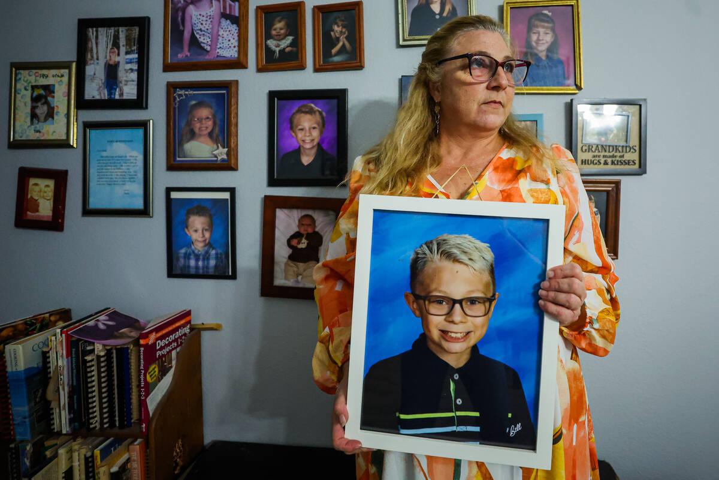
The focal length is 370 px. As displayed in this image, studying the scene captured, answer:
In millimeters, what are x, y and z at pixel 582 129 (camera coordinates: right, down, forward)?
(701, -347, 1154)

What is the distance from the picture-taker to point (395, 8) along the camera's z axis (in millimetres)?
1187

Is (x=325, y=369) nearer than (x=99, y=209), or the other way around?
(x=325, y=369)

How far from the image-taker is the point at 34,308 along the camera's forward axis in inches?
55.2

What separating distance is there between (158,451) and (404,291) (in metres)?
0.93

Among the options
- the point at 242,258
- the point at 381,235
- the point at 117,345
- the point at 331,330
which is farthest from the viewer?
the point at 242,258

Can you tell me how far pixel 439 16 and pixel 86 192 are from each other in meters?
1.37

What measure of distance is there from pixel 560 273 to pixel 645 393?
938 millimetres

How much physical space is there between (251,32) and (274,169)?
47cm

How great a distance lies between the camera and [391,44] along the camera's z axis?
1.19 m

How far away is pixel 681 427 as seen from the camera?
118 cm

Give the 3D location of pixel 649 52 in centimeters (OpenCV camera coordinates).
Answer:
(90, -58, 114)

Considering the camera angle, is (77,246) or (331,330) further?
(77,246)

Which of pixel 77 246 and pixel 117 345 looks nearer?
pixel 117 345

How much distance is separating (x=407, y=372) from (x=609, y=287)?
1.50 feet

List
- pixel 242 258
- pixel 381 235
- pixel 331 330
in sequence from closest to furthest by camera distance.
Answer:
pixel 381 235 → pixel 331 330 → pixel 242 258

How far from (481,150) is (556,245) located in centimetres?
30

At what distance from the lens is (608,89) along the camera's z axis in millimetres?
1153

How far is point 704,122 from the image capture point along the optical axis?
114 cm

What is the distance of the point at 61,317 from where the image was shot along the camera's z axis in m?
1.33

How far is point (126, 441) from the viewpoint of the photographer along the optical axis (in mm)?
1118

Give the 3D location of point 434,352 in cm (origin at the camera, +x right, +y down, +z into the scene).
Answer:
(13, 19, 64)

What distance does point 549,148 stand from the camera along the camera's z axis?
83 cm
